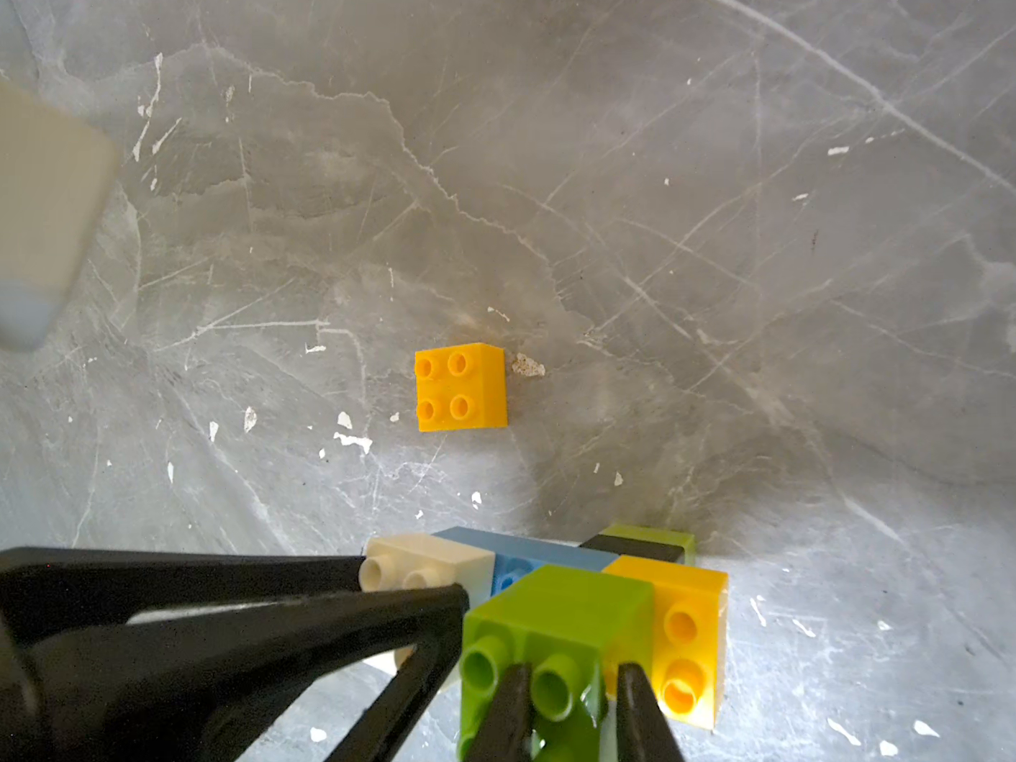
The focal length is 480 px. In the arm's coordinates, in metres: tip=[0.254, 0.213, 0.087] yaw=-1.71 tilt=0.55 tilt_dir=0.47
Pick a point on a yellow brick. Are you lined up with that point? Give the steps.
Yellow brick: at (462, 388)
Spot straight below the gripper: (572, 687)
Offset right in the picture ≈ -0.067 m
Offset up in the picture ≈ 0.056 m
Picture right, in the arm's axes = (cos(yaw), sin(yaw)) = (cos(-1.71), sin(-1.71)) = (-0.139, -0.990)
Picture up, in the arm's axes = (-sin(yaw), cos(yaw)) = (0.990, -0.139)
Move = offset right · picture right + offset up · picture up = -0.067 · (-0.139, -0.990) + 0.056 · (0.990, -0.139) = (0.065, 0.059) m
New position = tip + move = (0.254, 0.213) + (0.065, 0.059) = (0.319, 0.272) m
Distance to move = √(0.065² + 0.059²) = 0.088 m
Lined up (within 0.02 m)? 0.088 ≥ 0.02, so no
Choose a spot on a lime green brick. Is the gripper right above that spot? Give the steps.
Lime green brick: at (678, 539)
Spot straight below the gripper: (572, 687)
Offset right in the picture ≈ 0.011 m
Offset up in the picture ≈ 0.010 m
Picture right, in the arm's axes = (cos(yaw), sin(yaw)) = (cos(-1.71), sin(-1.71)) = (-0.139, -0.990)
Picture up, in the arm's axes = (-sin(yaw), cos(yaw)) = (0.990, -0.139)
Move = offset right · picture right + offset up · picture up = 0.011 · (-0.139, -0.990) + 0.010 · (0.990, -0.139) = (0.008, -0.012) m
New position = tip + move = (0.254, 0.213) + (0.008, -0.012) = (0.262, 0.201) m
Distance to move = √(0.008² + (-0.012)²) = 0.014 m
Lined up (within 0.02 m)? 0.014 < 0.02, so yes
